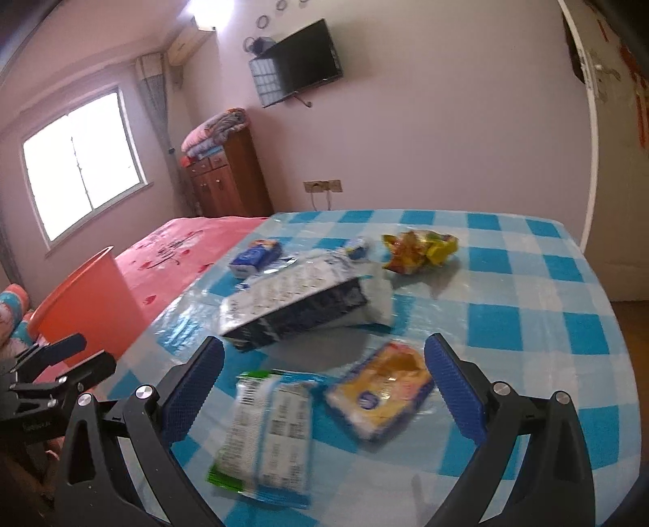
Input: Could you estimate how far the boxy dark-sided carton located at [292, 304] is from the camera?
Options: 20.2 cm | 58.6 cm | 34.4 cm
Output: 20.2 cm
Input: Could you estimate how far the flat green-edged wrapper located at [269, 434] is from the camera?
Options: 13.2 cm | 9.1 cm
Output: 13.2 cm
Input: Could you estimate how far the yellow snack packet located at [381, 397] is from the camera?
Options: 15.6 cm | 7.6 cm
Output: 15.6 cm
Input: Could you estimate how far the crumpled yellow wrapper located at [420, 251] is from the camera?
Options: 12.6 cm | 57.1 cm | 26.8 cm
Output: 26.8 cm
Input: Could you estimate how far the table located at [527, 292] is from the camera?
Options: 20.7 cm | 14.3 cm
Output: 20.7 cm
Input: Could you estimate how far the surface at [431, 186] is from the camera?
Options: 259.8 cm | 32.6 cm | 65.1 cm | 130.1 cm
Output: 130.1 cm
